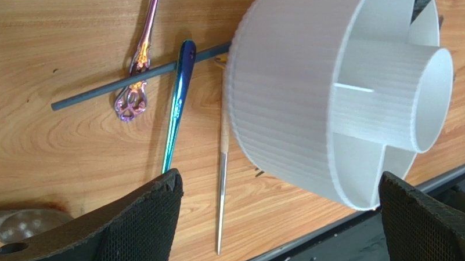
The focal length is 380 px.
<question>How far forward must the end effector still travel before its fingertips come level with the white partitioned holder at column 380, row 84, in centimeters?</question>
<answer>8.9 centimeters.</answer>
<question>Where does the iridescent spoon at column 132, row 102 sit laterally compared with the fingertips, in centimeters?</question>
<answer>9.5 centimeters left.</answer>
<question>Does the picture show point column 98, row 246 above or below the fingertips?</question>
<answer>Below.</answer>
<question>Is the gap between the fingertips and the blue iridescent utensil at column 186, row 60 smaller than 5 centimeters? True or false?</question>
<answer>False.</answer>
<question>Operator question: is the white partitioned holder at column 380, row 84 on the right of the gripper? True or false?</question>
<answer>True.</answer>
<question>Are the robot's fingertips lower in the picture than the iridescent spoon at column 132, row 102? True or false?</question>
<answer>True.</answer>
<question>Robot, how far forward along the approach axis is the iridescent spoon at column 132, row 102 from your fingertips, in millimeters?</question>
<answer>87 millimeters.</answer>
